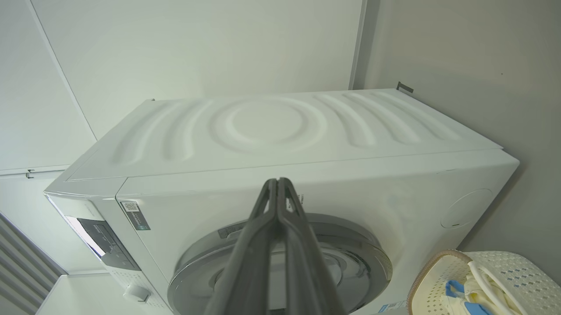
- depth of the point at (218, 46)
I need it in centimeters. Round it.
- 75 cm
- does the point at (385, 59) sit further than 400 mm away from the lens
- yep
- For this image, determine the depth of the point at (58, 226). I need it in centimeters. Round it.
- 104 cm
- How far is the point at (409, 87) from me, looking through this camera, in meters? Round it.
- 0.70 m
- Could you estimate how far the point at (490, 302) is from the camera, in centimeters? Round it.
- 34 cm
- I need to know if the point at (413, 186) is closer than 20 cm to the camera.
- nope
